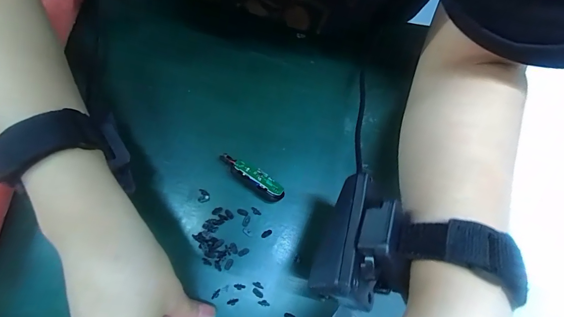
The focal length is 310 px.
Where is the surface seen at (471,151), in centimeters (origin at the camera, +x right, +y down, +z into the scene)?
(10.3, -0.3, 18.4)

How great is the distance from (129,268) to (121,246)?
0.46 inches

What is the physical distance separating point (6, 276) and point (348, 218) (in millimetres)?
260

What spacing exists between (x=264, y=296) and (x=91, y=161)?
152mm

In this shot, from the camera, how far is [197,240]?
9.31 inches

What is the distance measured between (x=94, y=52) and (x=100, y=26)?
0.03 meters

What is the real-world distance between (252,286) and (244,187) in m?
0.08

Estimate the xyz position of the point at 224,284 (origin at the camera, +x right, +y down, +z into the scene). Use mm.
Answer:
(-44, 95, 228)

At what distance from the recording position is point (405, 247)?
0.493 ft

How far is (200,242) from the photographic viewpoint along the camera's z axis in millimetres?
236

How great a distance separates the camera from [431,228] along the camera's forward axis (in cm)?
15.2

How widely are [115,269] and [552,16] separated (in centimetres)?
24.5

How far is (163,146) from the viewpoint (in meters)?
0.26

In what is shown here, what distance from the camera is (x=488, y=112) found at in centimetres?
20.2

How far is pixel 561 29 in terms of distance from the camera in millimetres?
170

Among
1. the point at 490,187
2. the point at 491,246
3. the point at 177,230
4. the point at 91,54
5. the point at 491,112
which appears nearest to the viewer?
the point at 491,246

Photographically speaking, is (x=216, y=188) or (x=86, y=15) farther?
(x=86, y=15)

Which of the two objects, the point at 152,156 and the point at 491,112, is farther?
the point at 152,156

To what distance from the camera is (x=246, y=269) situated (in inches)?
9.18

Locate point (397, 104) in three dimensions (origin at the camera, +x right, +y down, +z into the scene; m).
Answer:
(0.095, -0.044, 0.276)

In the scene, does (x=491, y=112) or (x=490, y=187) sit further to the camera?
(x=491, y=112)

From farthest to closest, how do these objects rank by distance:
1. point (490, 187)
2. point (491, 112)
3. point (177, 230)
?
point (177, 230), point (491, 112), point (490, 187)

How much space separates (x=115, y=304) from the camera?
0.475 feet
